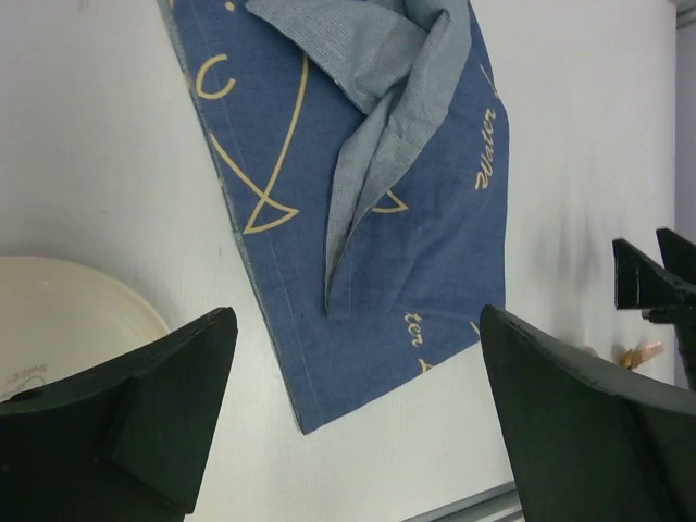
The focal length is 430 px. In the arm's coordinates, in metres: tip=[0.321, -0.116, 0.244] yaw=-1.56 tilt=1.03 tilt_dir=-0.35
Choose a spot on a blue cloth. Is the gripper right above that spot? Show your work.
Blue cloth: pixel (419, 271)
Spot straight below the gripper: (219, 301)
Error right in the picture ≈ 0.199 m
Error up in the picture ≈ 0.027 m
Picture right, in the arm's axes = (cos(yaw), sin(yaw)) = (cos(-1.56), sin(-1.56)) = (0.011, -1.000)
Picture up, in the arm's axes = (-sin(yaw), cos(yaw)) = (1.000, 0.011)
Move = error right · picture right + error up · picture up = 0.199 · (0.011, -1.000) + 0.027 · (1.000, 0.011) = (0.029, -0.199) m
New position = tip + move = (0.321, -0.116) + (0.029, -0.199) = (0.350, -0.315) m
Distance to move = √(0.029² + (-0.199)²) = 0.201 m
Lined up (within 0.02 m)? 0.201 ≥ 0.02, so no
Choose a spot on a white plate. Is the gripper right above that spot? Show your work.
White plate: pixel (69, 318)
Spot straight below the gripper: (219, 301)
Error right in the picture ≈ -0.103 m
Error up in the picture ≈ -0.010 m
Picture right, in the arm's axes = (cos(yaw), sin(yaw)) = (cos(-1.56), sin(-1.56)) = (0.011, -1.000)
Picture up, in the arm's axes = (-sin(yaw), cos(yaw)) = (1.000, 0.011)
Move = error right · picture right + error up · picture up = -0.103 · (0.011, -1.000) + (-0.010) · (1.000, 0.011) = (-0.011, 0.103) m
New position = tip + move = (0.321, -0.116) + (-0.011, 0.103) = (0.310, -0.013) m
Distance to move = √((-0.011)² + 0.103²) = 0.104 m
Lined up (within 0.02 m)? 0.104 ≥ 0.02, so no
